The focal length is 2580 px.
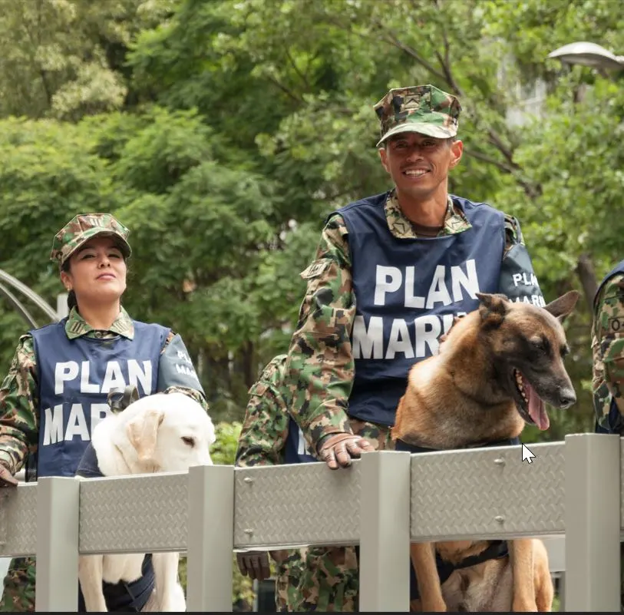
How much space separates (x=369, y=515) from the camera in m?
6.24

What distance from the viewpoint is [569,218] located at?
32164 mm

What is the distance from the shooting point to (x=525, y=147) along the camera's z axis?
3559 centimetres

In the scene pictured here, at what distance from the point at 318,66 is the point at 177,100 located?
2.76 meters

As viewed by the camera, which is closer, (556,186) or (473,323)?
(473,323)

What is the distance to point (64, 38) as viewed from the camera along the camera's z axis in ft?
160

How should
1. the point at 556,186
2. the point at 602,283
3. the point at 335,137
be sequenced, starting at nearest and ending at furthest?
1. the point at 602,283
2. the point at 556,186
3. the point at 335,137

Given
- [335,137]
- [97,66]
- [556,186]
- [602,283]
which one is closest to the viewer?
[602,283]

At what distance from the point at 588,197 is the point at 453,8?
7.98m

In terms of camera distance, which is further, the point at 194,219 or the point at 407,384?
the point at 194,219

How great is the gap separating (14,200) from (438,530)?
110 ft

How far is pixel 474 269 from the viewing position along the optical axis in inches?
299

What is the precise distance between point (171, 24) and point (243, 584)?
1493 centimetres

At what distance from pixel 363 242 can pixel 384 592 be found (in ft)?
5.57

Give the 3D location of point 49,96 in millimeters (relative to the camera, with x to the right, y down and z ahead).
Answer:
(-4957, -3986, 48813)

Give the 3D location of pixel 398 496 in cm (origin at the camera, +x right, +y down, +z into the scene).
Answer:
(21, 46, 625)

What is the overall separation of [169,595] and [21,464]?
1006 mm

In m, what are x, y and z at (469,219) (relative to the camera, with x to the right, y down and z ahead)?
(0.47, -0.26, 7.74)

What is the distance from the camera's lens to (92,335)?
996 cm

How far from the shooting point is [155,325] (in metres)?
10.5

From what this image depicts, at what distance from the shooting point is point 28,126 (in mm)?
42693

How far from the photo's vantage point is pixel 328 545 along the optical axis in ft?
22.0

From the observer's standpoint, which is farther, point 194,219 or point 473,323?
point 194,219
